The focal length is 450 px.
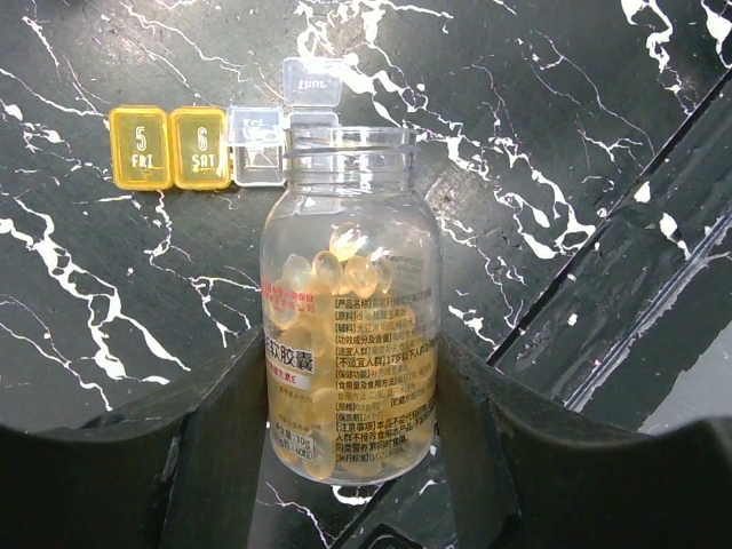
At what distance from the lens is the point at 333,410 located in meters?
0.113

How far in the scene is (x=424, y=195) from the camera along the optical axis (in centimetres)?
27.1

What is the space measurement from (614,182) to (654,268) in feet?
0.221

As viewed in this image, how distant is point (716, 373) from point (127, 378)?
397 millimetres

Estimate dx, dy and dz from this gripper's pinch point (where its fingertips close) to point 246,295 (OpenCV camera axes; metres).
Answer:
(-0.064, -0.008, 0.117)

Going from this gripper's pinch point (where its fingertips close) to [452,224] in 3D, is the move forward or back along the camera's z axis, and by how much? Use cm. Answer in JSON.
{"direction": "forward", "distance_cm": 12.7}

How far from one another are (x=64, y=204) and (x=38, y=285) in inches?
1.92

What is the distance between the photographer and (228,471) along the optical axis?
0.096 m

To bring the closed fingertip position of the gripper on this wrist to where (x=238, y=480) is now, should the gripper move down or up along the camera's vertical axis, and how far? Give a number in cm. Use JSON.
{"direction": "down", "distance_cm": 2.9}

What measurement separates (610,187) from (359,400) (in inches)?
10.00

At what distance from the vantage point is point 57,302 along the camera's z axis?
253 mm

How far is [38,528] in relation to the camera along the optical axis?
0.149ft

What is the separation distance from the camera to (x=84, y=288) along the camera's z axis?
0.832 feet

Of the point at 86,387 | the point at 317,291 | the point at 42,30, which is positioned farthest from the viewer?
the point at 86,387

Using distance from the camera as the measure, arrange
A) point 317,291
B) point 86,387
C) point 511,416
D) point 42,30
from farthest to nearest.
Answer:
point 86,387 → point 42,30 → point 317,291 → point 511,416

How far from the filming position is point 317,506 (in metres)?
0.293

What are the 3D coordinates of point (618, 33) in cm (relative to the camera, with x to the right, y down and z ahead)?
(16.0, -14.9, 27.1)

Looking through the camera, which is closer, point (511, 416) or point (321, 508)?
point (511, 416)

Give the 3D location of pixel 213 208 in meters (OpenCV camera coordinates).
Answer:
(-0.083, -0.039, 0.256)

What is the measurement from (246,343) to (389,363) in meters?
0.039

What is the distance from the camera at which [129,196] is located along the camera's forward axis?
24.9cm

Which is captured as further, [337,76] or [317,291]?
[337,76]

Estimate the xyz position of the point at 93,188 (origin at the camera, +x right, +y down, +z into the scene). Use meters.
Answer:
(-0.146, -0.049, 0.246)

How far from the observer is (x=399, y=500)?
303mm

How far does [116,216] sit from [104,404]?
4.40 inches

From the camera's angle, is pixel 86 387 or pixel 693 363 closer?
pixel 86 387

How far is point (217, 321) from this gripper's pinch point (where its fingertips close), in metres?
0.143
